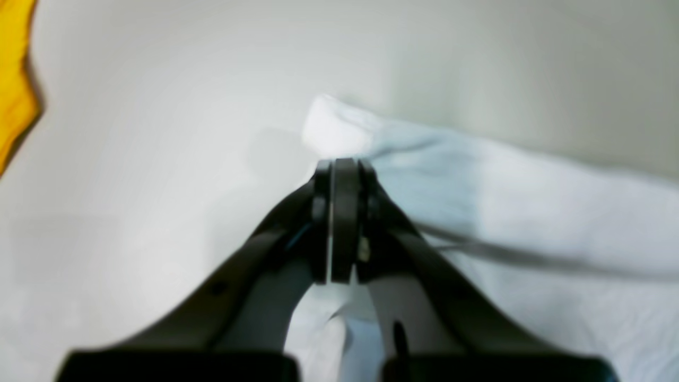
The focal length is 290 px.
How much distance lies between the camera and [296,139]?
0.182 m

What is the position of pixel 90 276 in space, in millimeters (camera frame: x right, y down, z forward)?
(-135, 44, 151)

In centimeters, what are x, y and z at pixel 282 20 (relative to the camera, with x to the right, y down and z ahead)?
(-4.0, -11.2, 18.5)

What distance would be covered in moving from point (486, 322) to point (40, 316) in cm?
20.7

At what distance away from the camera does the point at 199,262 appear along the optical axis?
16.5cm

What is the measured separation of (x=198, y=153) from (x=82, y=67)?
0.255 ft

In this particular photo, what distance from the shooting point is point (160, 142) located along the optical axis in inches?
6.53

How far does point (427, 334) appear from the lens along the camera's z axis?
62mm

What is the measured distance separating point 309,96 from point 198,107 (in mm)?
67

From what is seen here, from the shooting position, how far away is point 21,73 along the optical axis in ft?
0.505

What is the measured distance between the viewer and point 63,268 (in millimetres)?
149

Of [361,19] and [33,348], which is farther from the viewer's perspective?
[361,19]

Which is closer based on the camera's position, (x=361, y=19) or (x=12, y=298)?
(x=12, y=298)

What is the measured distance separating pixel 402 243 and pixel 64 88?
0.201 m

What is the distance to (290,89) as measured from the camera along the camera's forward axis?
18.4 centimetres

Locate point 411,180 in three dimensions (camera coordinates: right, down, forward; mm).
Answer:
(44, -9, 189)

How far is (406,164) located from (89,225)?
184 millimetres

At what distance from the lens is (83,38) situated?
0.523 feet

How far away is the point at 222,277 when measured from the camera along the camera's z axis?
65mm

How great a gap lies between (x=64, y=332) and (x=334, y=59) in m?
0.216
